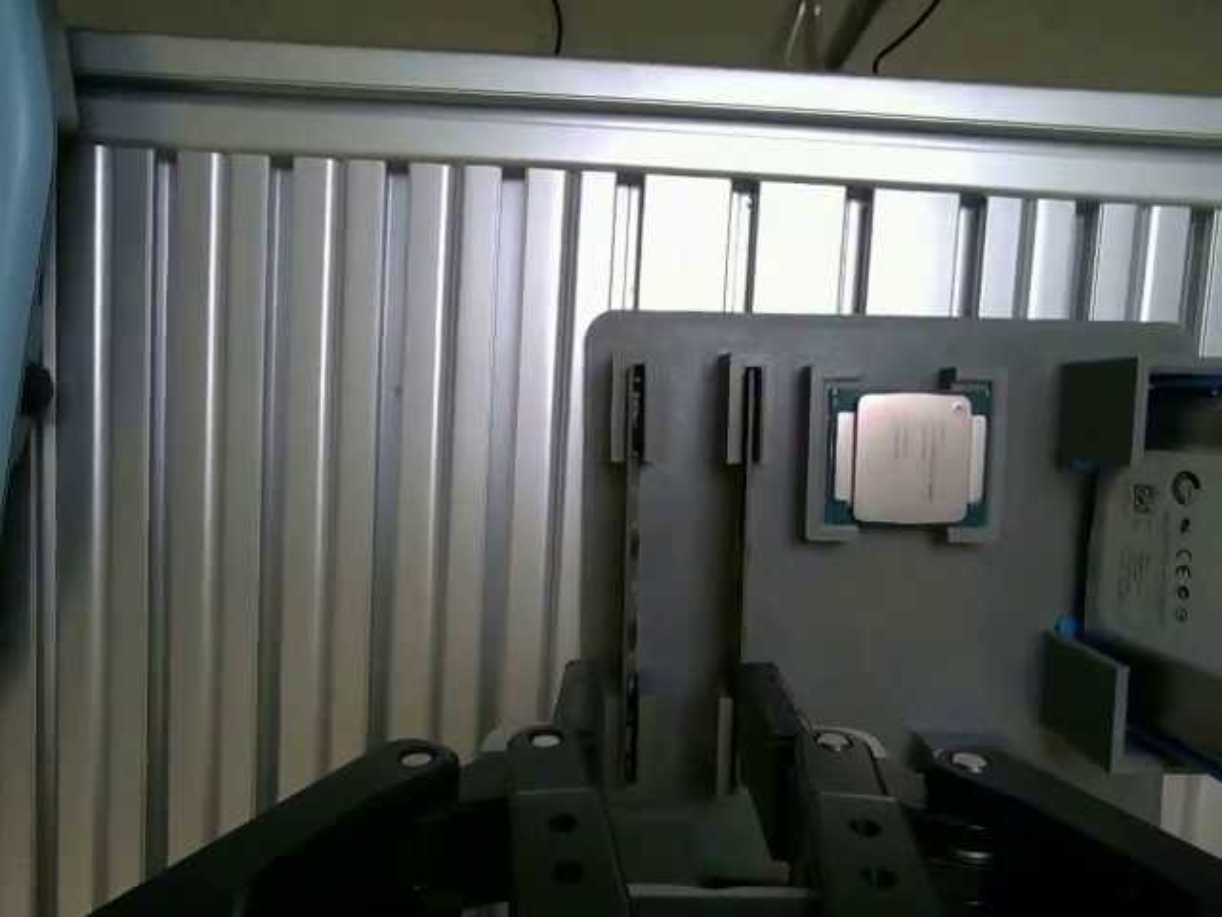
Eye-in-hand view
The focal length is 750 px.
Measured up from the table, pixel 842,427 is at 0.8 in.
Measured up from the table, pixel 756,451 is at 1.1 in.
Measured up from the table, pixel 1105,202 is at 0.0 in.
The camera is 10.4 in above the table.
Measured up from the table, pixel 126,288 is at 0.0 in.
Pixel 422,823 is 6.8 in above the table.
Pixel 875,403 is 0.9 in above the table.
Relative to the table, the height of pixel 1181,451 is 2.0 in.
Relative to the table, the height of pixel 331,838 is 7.2 in.
